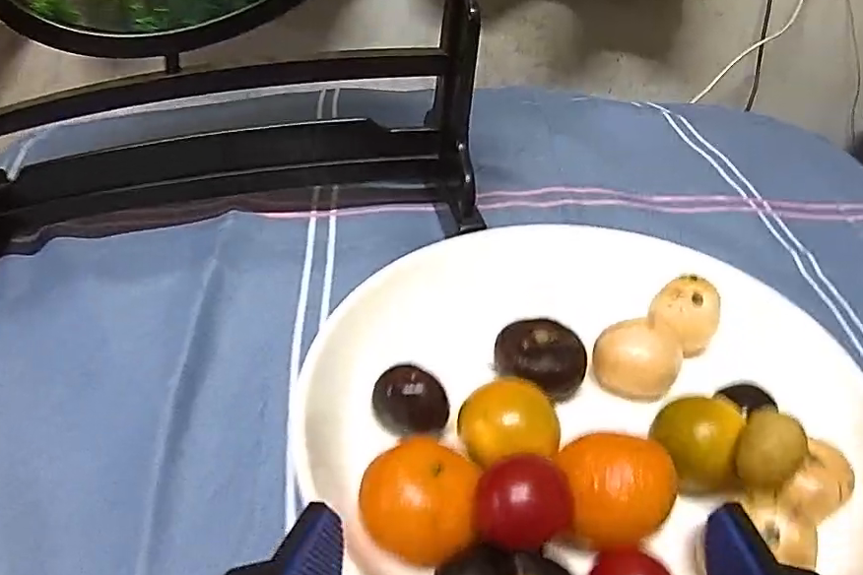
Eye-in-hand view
depth from camera, the white plate located at (435, 309) vs the red cherry tomato located at (523, 496): farther
compared to the red cherry tomato located at (523, 496), the yellow fruit located at (698, 429) is more to the right in this shot.
In the frame, the white plate located at (435, 309) relative to the yellow fruit located at (698, 429) is on the left.
Toward the yellow fruit located at (698, 429), the white plate located at (435, 309) must move in the image in this vertical direction: down.
In this shot, the vertical image direction of the red cherry tomato located at (523, 496) with respect to the white plate located at (435, 309) is down.
